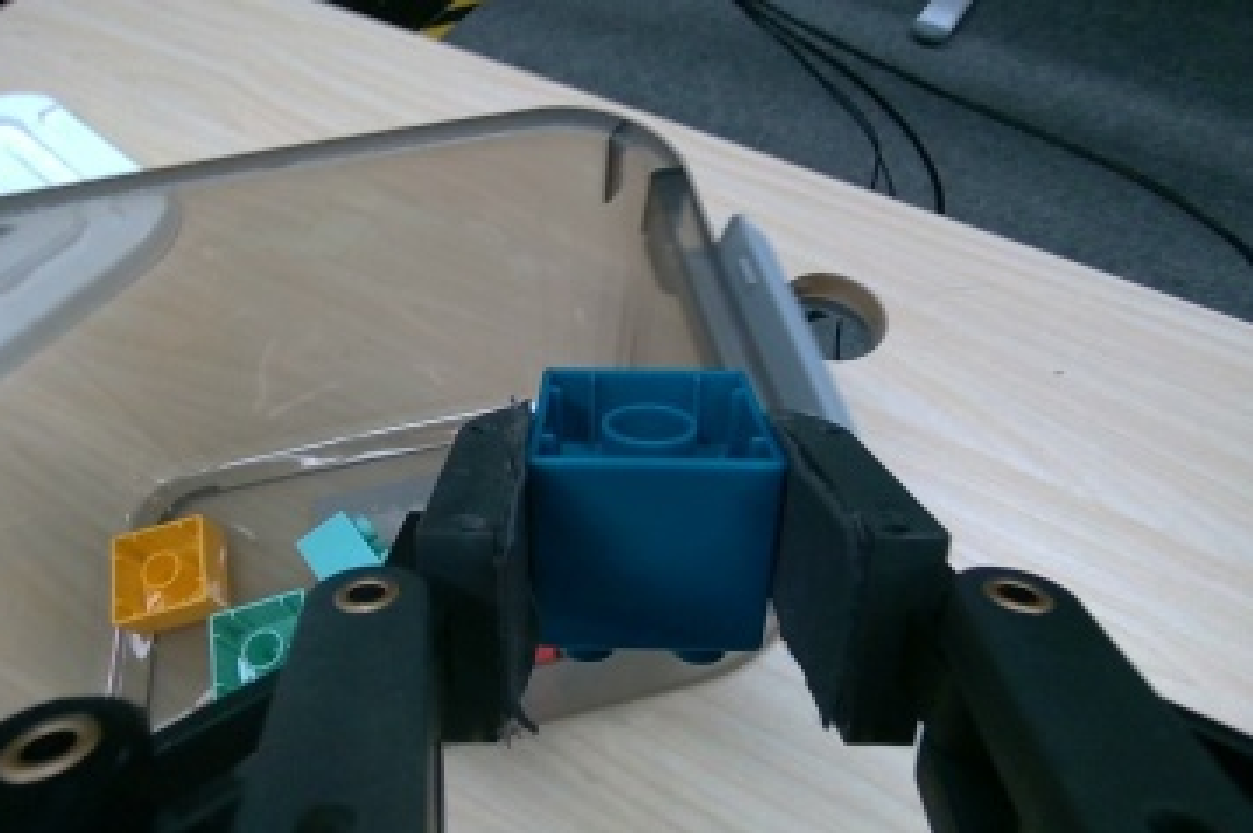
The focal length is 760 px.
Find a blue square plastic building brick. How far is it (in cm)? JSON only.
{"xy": [684, 537], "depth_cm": 8.7}
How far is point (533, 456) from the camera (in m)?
0.09
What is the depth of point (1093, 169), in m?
1.26
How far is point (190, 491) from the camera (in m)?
0.30
